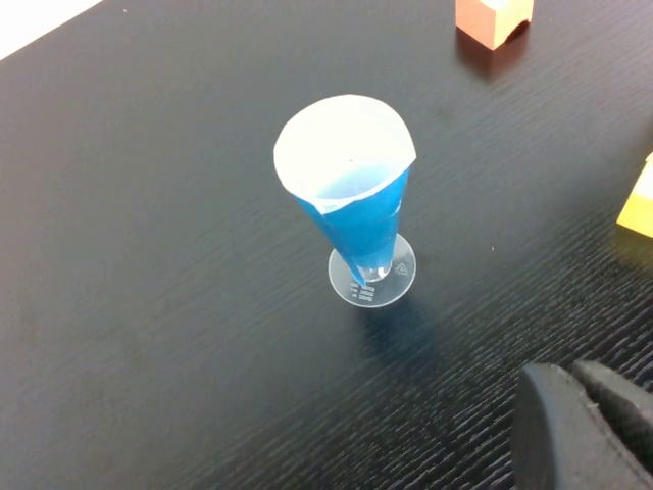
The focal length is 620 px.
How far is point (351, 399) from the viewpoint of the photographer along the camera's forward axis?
13.42 inches

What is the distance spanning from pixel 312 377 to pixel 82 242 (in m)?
0.189

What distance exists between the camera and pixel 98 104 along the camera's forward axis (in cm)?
47.9

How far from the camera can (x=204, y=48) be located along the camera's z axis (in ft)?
1.599

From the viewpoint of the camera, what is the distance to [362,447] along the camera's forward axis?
328 mm

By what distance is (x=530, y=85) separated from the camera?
1.368 ft

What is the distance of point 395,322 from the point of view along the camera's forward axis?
1.171 feet

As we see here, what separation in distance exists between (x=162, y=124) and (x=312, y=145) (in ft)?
0.724

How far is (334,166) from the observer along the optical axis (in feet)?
0.937

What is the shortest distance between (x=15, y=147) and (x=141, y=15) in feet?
0.488

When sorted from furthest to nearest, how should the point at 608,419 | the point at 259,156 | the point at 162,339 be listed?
1. the point at 259,156
2. the point at 162,339
3. the point at 608,419

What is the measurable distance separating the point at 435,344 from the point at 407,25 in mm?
248

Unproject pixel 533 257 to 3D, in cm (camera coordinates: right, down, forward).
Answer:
(11.8, 0.4, 36.1)

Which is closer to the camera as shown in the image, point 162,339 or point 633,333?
point 633,333

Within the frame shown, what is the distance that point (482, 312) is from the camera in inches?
13.80

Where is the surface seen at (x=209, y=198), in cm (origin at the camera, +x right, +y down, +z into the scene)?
(-8.1, -3.6, 42.0)

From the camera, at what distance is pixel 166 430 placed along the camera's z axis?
1.152ft

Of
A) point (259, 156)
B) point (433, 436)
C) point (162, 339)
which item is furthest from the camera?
point (259, 156)

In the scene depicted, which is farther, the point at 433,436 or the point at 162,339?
the point at 162,339

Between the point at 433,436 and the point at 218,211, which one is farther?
the point at 218,211

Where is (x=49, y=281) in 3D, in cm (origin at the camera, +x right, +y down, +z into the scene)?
(-18.4, 2.0, 41.1)

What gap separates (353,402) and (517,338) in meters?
0.096
